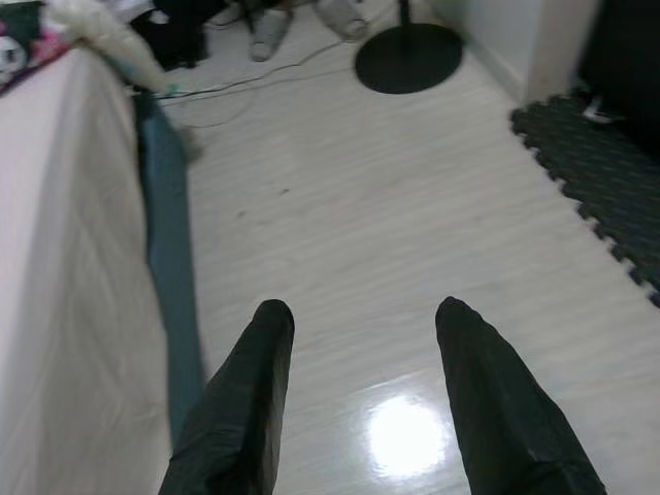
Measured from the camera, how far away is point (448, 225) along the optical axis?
36.92 inches

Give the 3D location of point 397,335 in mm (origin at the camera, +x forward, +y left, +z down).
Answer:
(833, -127, 179)

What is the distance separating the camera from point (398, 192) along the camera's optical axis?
101.4 centimetres

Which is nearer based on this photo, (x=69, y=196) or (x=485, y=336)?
(x=485, y=336)

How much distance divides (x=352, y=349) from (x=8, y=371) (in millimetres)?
552

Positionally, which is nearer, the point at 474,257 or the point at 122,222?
the point at 122,222

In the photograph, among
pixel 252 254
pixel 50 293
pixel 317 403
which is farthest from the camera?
pixel 252 254

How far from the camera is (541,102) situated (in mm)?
1056

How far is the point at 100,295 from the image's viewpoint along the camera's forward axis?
612mm

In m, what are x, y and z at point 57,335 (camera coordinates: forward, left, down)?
(0.517, 0.344, 0.113)

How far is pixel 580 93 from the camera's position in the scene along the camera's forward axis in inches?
40.54

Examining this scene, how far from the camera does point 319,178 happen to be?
1.090 metres

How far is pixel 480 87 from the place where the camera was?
1.153 meters

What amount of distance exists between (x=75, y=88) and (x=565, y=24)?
987mm

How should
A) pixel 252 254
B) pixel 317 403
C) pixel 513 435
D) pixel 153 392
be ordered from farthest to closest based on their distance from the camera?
pixel 252 254, pixel 317 403, pixel 153 392, pixel 513 435

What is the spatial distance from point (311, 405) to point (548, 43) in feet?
3.013

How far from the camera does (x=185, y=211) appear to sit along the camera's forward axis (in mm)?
1081

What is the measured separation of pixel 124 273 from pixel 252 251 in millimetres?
357

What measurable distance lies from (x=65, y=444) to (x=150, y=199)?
517 millimetres

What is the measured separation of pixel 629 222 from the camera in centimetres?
85.3

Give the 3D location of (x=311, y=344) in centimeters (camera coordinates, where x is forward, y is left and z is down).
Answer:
(85.4, 4.4, 20.3)

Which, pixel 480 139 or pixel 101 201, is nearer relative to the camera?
pixel 101 201

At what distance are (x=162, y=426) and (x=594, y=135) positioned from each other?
1.076 meters
